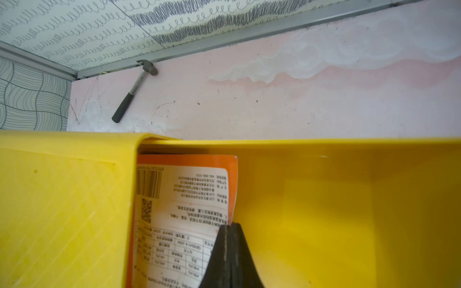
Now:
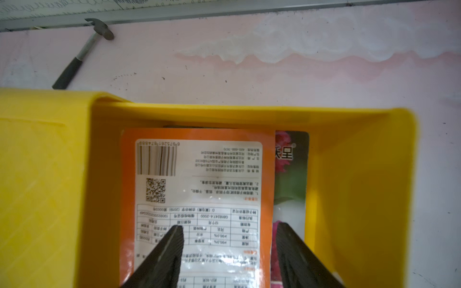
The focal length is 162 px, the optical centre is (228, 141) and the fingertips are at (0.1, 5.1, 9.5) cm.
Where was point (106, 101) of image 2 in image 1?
[149, 140]
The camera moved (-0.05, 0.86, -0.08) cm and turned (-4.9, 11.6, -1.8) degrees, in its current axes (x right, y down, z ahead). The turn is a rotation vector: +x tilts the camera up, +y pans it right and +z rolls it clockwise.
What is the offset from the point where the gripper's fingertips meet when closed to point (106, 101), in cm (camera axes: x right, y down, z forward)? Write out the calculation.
Match in image 1: (149, 140)
Lens distortion: small, but non-square pixels can throw off triangulation
Depth ≈ 7.5 cm
Right of the camera ≈ -5.7 cm
Down from the camera ≈ -1.7 cm
From the fingertips = (right, down, depth) − fingertips = (-5.7, -1.7, 7.5) − (0.1, 5.1, 9.5) = (-5.8, -6.8, -2.0) cm
Between the fingers? no
